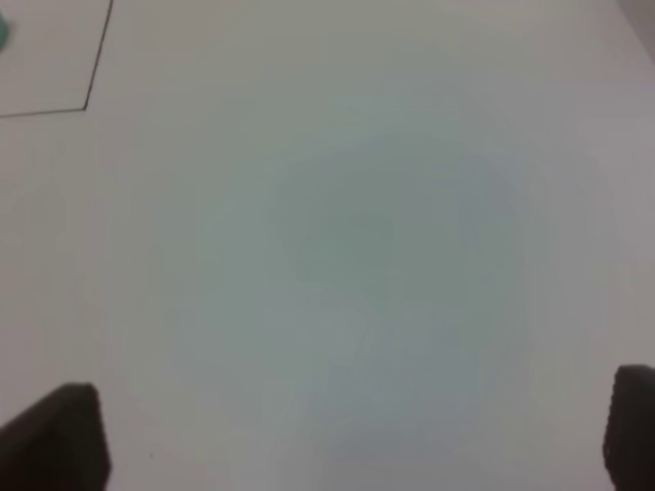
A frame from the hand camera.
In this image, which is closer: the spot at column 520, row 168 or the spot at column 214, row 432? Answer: Going with the spot at column 214, row 432.
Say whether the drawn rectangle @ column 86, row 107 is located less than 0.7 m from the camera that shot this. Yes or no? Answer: yes
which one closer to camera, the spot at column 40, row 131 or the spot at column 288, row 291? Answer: That's the spot at column 288, row 291.
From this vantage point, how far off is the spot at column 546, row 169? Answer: The camera is 0.474 m from the spot at column 546, row 169.
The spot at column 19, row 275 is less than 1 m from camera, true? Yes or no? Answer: yes
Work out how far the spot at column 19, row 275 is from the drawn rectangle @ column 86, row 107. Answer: I'd say 0.170 m.
